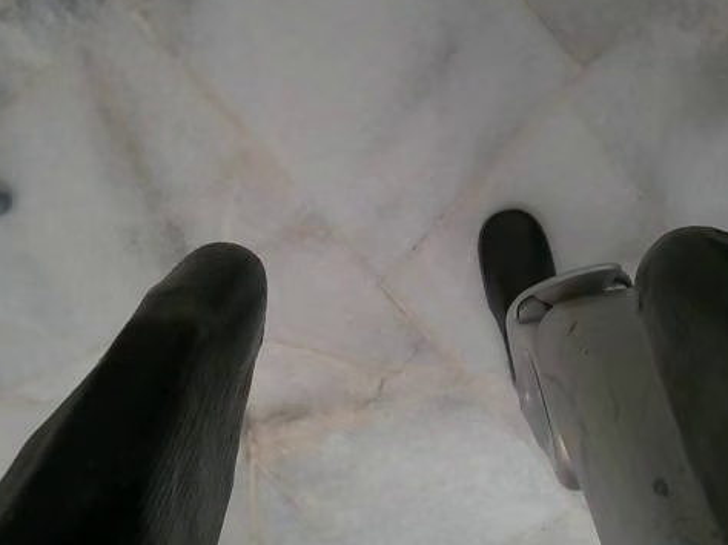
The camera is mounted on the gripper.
(1) Which is nearer to the camera, would you say: the marble floor at pixel <373, 80> or the surface at <9, 195>?
Options: the surface at <9, 195> | the marble floor at pixel <373, 80>
Solution: the marble floor at pixel <373, 80>
(2) Who's farther from the camera here, the surface at <243, 361> or the surface at <85, 122>?
Options: the surface at <243, 361> | the surface at <85, 122>
Solution: the surface at <85, 122>
(3) If I'm looking through this camera, how far away is the surface at <481, 452>?
Options: 0.626 meters | 1.173 meters | 0.334 meters | 2.196 meters
Solution: 0.626 meters
